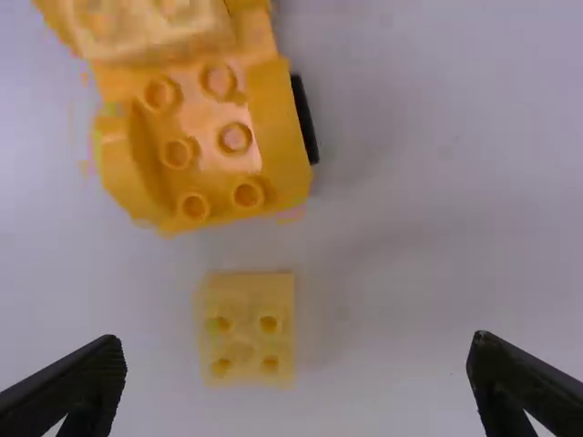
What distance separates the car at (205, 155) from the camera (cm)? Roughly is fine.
10 cm
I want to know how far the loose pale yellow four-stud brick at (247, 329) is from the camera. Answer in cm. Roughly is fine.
12 cm
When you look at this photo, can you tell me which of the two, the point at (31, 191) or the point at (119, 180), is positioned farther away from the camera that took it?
the point at (31, 191)
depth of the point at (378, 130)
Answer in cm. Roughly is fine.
12 cm
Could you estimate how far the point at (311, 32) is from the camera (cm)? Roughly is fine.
11 cm
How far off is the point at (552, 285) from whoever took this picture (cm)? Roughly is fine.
13 cm
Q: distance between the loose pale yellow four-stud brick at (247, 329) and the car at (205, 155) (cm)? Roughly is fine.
6 cm
